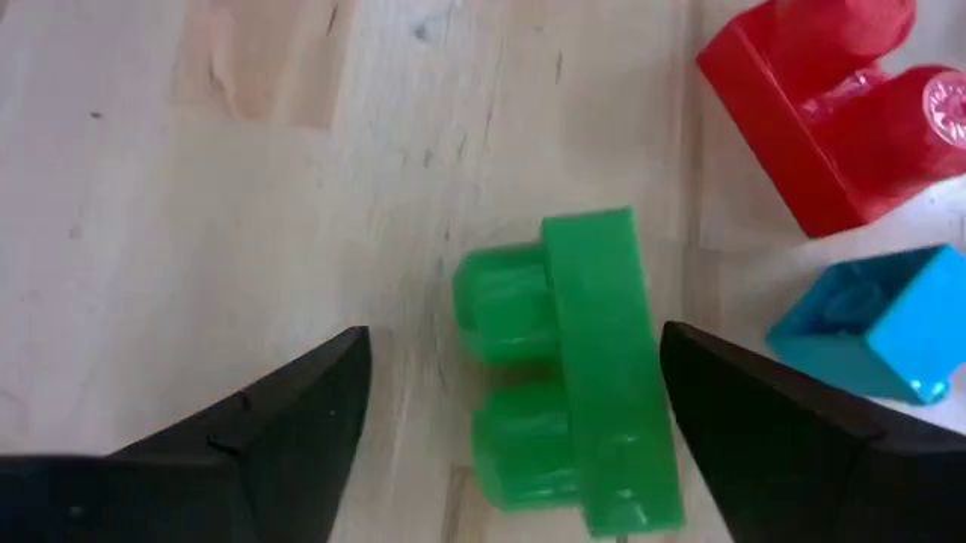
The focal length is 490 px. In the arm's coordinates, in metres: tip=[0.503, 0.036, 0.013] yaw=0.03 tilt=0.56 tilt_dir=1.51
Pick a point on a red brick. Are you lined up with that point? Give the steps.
Red brick: at (838, 104)
Where the gripper would land: (527, 349)
Gap right in the image: about 0.080 m
Gap up in the image: about 0.062 m
Image right, in the arm's axes = (cos(yaw), sin(yaw)) = (cos(0.03), sin(0.03)) = (1.000, 0.030)
Image up, in the arm's axes = (-sin(yaw), cos(yaw)) = (-0.030, 1.000)
Move = gap right * image right + gap up * image up = 0.080 * (1.000, 0.030) + 0.062 * (-0.030, 1.000) = (0.078, 0.064) m
Goal = tip + move = (0.503, 0.036) + (0.078, 0.064) = (0.581, 0.100) m
Length of the move = sqrt(0.078^2 + 0.064^2) = 0.101 m
Lined up (within 0.02 m)? 0.101 >= 0.02, so no
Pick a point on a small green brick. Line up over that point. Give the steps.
Small green brick: at (571, 362)
Where the gripper would land: (527, 349)
Gap right in the image: about 0.007 m
Gap up in the image: about -0.002 m
Image right, in the arm's axes = (cos(yaw), sin(yaw)) = (cos(0.03), sin(0.03)) = (1.000, 0.030)
Image up, in the arm's axes = (-sin(yaw), cos(yaw)) = (-0.030, 1.000)
Move = gap right * image right + gap up * image up = 0.007 * (1.000, 0.030) + (-0.002) * (-0.030, 1.000) = (0.007, -0.002) m
Goal = tip + move = (0.503, 0.036) + (0.007, -0.002) = (0.510, 0.034) m
Length of the move = sqrt(0.007^2 + (-0.002)^2) = 0.007 m
Lined up to begin with (within 0.02 m)? 0.007 < 0.02, so yes
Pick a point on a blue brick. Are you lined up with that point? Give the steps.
Blue brick: at (885, 320)
Where the gripper would land: (527, 349)
Gap right in the image: about 0.077 m
Gap up in the image: about 0.006 m
Image right, in the arm's axes = (cos(yaw), sin(yaw)) = (cos(0.03), sin(0.03)) = (1.000, 0.030)
Image up, in the arm's axes = (-sin(yaw), cos(yaw)) = (-0.030, 1.000)
Move = gap right * image right + gap up * image up = 0.077 * (1.000, 0.030) + 0.006 * (-0.030, 1.000) = (0.077, 0.008) m
Goal = tip + move = (0.503, 0.036) + (0.077, 0.008) = (0.580, 0.044) m
Length of the move = sqrt(0.077^2 + 0.008^2) = 0.077 m
Lined up (within 0.02 m)? 0.077 >= 0.02, so no
